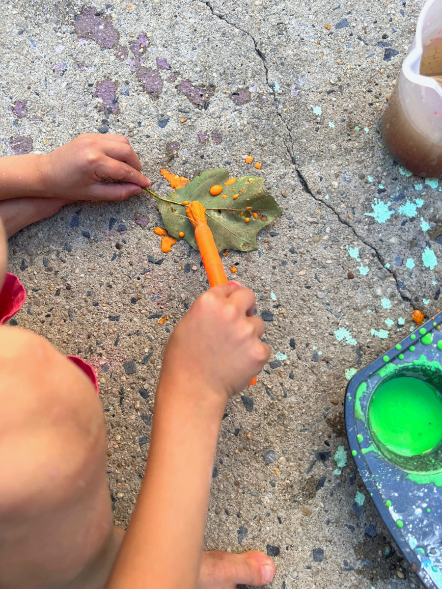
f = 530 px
**Question:** distance camera the green leaf
**Answer:** 42.6 cm

**Question:** Find the distance between the green leaf @ column 222, row 209 and the surface at column 128, row 436.
**Answer:** 19.7 cm

**Question:** What depth would a depth sensor at the camera report for the surface at column 3, row 134?
**Answer:** 47.4 cm

**Question:** How far do you reckon the surface at column 414, row 248 is from the surface at column 418, row 218?
**Answer:** 2.6 cm

**Question:** From this vantage point, how far off is the surface at column 414, row 248?
**Answer:** 43.2 cm

**Question:** Give me the depth of the surface at column 128, row 436.
**Answer:** 42.3 cm

**Question:** What depth would a depth sensor at the camera report for the surface at column 418, row 218?
**Answer:** 43.6 cm

